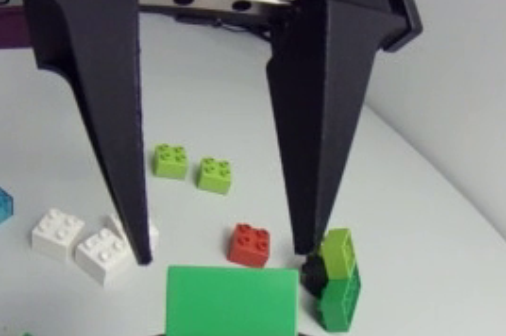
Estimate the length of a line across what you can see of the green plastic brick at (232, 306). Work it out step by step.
True size ≈ 3.0 cm
Edge pixels: (166, 305), (295, 308)
Apparent size = √((295 − 166)² + (308 − 305)²) = 129 px
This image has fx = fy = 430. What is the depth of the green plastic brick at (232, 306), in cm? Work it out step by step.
Depth = focal length × true size / apparent size = 430 × 3.0 / 129 = 10.0 cm
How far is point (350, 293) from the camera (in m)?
0.355
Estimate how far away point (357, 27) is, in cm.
11.5
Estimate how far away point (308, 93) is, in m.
0.121
